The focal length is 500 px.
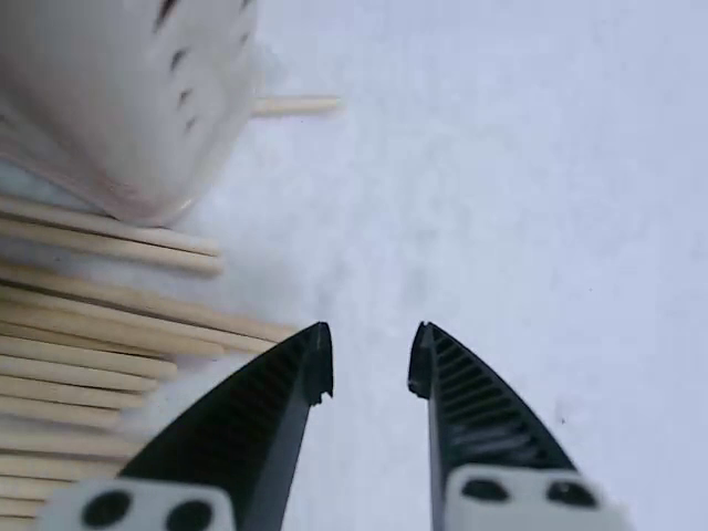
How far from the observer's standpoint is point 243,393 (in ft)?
0.33

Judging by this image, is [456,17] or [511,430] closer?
[511,430]

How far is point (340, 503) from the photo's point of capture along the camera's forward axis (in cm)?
18.3

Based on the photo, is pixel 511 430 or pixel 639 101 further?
pixel 639 101

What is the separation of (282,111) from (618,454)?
0.637 ft

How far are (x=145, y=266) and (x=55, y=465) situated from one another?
0.07 meters

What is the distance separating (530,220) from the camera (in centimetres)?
20.2

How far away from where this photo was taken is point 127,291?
0.536ft

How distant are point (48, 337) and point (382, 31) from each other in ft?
0.53

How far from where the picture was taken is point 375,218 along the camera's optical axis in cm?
18.8

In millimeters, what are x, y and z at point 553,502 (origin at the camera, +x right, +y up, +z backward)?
(28, -35, -73)

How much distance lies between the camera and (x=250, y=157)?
0.18m

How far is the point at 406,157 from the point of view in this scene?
0.633ft

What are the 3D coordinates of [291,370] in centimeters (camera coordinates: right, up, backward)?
(-1.6, -2.3, -10.9)

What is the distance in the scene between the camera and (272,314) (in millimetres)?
176

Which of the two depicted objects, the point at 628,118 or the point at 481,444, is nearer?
the point at 481,444

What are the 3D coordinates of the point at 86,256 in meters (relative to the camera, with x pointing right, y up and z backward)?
(-0.090, 0.003, -0.163)

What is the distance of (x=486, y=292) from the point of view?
20.2cm

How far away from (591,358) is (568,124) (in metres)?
0.10

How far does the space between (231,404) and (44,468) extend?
99 millimetres
